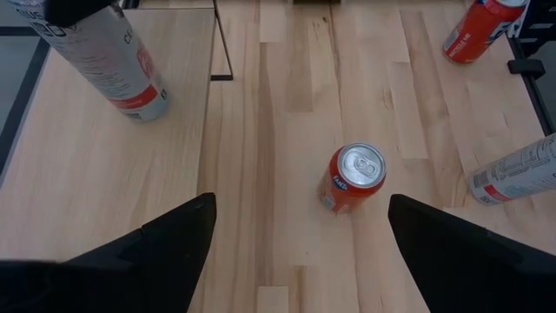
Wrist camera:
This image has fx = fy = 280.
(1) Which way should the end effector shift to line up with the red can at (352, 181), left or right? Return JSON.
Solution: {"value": "right"}
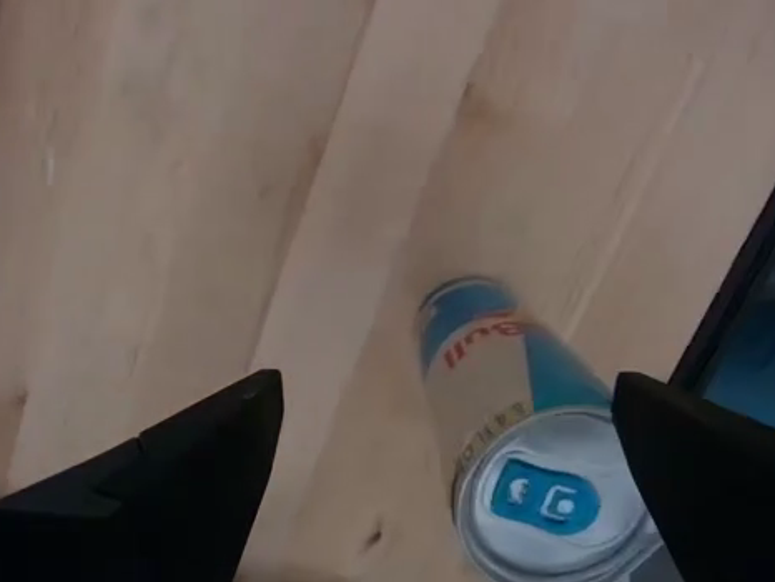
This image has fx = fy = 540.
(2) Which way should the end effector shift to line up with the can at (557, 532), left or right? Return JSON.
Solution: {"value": "right"}
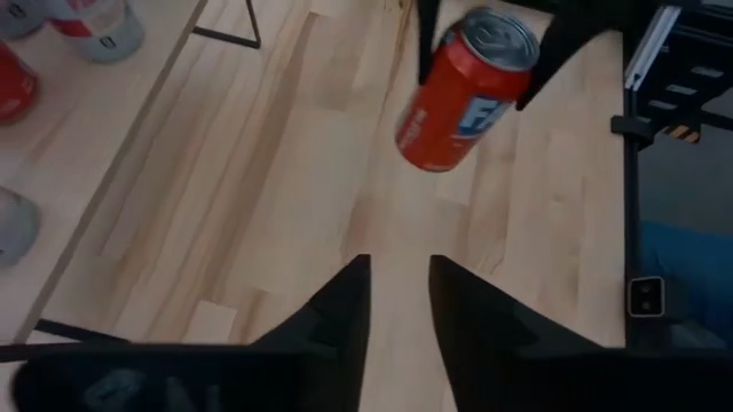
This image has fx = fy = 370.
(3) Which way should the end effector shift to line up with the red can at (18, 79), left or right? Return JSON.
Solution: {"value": "left"}
